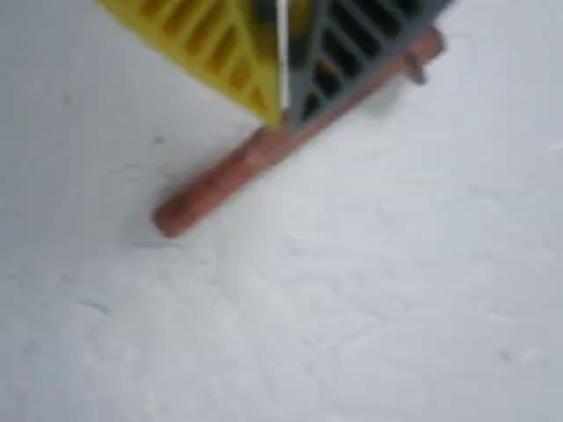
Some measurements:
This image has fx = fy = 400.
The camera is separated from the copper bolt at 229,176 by eight inches.
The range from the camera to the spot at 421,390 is seven inches.
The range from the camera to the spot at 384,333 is seven inches.
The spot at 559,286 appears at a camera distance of seven inches.
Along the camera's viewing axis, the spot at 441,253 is seven inches out.
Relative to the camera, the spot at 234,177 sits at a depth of eight inches.
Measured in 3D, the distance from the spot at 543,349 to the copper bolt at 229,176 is six inches.
